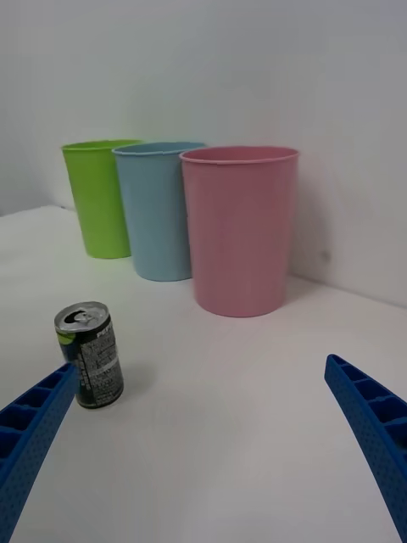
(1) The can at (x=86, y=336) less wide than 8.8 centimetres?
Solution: yes
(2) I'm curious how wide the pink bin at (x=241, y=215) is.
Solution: 14.2 centimetres
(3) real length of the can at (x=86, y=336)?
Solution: 11.1 centimetres
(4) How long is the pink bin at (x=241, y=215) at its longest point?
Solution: 26.2 centimetres
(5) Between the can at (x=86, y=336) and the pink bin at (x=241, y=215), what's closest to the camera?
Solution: the can
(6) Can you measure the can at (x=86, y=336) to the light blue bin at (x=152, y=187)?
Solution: 28.8 centimetres
